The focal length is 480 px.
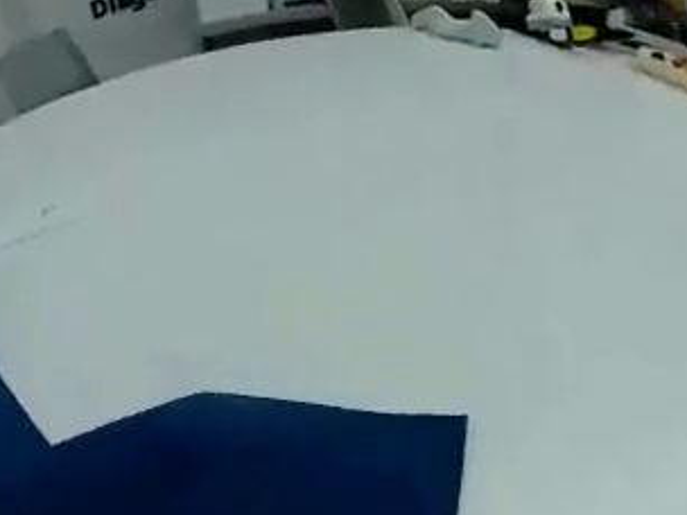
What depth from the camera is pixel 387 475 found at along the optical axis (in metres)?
0.134

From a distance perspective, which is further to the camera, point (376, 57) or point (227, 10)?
point (227, 10)

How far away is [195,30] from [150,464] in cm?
185.2

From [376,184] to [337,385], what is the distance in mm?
159

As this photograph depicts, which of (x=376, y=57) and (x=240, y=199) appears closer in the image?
(x=240, y=199)

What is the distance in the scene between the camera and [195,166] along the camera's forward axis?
0.354 meters

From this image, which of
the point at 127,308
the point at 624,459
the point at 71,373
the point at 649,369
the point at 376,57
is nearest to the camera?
the point at 624,459

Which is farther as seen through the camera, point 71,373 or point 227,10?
point 227,10

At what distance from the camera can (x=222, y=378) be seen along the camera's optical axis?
7.01 inches

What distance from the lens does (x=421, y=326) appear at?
19.2 cm

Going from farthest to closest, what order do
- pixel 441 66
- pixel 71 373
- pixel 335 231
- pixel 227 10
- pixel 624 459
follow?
pixel 227 10 > pixel 441 66 > pixel 335 231 > pixel 71 373 > pixel 624 459

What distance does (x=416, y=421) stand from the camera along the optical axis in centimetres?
15.1

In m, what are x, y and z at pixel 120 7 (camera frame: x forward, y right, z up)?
(1.984, -1.099, 1.322)

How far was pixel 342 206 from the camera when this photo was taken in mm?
276

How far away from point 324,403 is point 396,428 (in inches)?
1.15

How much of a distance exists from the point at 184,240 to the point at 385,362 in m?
0.147

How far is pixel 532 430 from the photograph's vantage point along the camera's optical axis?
14.7 centimetres

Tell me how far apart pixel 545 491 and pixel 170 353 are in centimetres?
15.7

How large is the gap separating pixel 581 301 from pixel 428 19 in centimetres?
73.3

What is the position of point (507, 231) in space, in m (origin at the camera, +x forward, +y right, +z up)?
(0.246, 0.087, 0.016)

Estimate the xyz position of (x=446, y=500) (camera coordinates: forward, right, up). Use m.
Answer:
(0.126, 0.031, -0.071)

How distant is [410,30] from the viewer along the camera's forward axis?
81.6cm

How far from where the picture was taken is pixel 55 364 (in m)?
0.194
